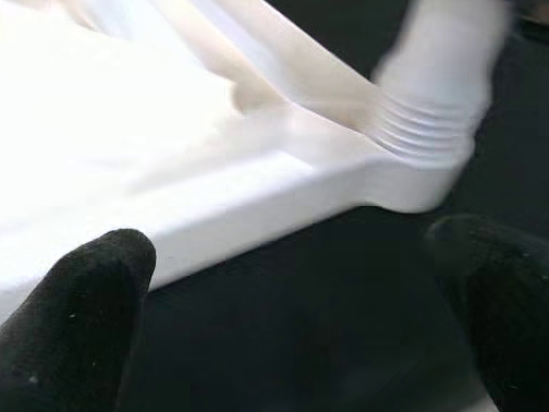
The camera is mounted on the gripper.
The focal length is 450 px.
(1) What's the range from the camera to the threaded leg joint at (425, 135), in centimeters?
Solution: 20.6 centimeters
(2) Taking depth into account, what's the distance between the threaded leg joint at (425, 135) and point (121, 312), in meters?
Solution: 0.167 meters
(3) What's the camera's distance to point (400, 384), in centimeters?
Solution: 19.3 centimeters
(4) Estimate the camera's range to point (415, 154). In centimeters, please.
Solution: 21.2 centimeters
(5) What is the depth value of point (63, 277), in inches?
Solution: 2.9 inches
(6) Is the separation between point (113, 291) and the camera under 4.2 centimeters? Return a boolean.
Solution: False
